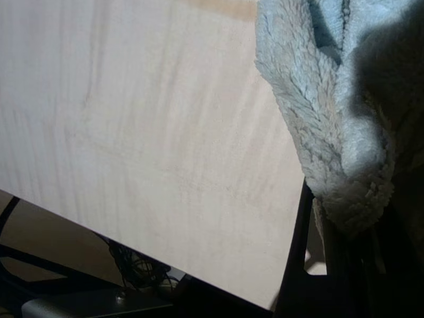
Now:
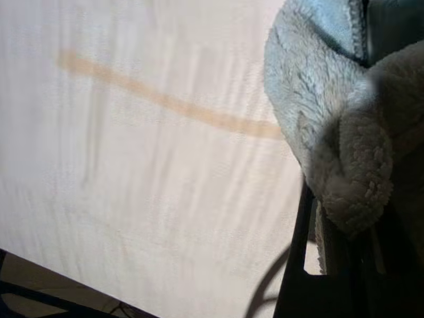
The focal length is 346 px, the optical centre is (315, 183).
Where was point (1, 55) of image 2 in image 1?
out of view
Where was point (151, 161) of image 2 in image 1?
[158, 66]
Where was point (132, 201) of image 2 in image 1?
[136, 118]
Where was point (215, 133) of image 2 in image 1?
[231, 24]
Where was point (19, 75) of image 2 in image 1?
out of view
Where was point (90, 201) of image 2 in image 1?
[91, 123]
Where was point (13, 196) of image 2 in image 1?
[11, 124]
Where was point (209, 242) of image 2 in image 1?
[219, 163]
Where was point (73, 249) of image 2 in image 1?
[71, 182]
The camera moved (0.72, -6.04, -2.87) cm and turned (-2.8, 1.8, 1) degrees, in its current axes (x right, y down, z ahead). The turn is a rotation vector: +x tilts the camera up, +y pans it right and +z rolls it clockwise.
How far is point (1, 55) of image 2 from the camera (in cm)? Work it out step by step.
In image 1: out of view, so can't triangulate
Depth by eye ≈ 21.8 cm
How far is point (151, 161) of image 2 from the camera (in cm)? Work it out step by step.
In image 1: (158, 66)
Lens distortion: small
Without the rotation = (158, 66) rotated by (2.8, -1.8, -1) degrees = (139, 48)
Parallax in y = 48 − 161 = -113 px
Pixels from centre = 48 − 183 = -135 px
Depth = (focal length × move down − pixels from centre × move ahead) / parallax = (346 × (-6.04) − (-135) × (-2.87)) / (-113) = (-2089.84 − 387.45) / (-113) = -2477.29 / (-113) = 21.9 cm
